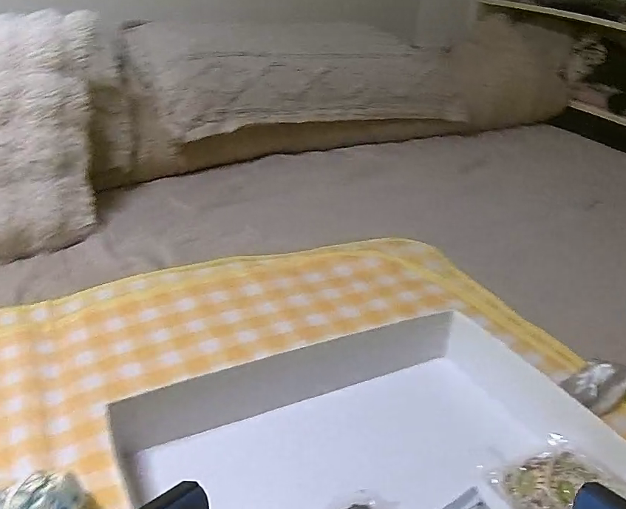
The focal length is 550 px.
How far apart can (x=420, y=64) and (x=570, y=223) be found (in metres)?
0.566

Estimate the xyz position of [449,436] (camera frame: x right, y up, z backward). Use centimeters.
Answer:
(10.6, -14.1, -40.4)

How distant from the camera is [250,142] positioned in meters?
1.010

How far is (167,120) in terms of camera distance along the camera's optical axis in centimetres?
92.8

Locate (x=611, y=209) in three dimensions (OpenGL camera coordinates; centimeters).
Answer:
(55.1, 10.4, -92.9)

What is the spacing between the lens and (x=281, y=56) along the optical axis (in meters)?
1.060

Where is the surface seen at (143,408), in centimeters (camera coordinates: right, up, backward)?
(-12.5, -10.6, -37.6)

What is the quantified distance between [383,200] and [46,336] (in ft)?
1.790

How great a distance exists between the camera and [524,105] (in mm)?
1353

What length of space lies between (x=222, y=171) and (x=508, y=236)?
1.678 ft

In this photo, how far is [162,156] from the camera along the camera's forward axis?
0.931 m

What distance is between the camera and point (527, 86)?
1.359 meters

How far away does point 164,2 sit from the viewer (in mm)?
1158

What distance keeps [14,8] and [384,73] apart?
82.4cm

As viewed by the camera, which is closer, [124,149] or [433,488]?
[433,488]

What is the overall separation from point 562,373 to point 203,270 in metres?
0.407

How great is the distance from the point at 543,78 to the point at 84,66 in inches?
46.13

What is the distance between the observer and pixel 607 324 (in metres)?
0.569

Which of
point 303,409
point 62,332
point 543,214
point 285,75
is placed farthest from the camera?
point 285,75

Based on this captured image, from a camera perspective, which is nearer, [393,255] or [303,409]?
[303,409]

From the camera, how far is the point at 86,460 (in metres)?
0.378

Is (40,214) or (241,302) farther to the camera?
(40,214)

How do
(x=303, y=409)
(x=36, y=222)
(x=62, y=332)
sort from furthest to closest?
(x=36, y=222)
(x=62, y=332)
(x=303, y=409)
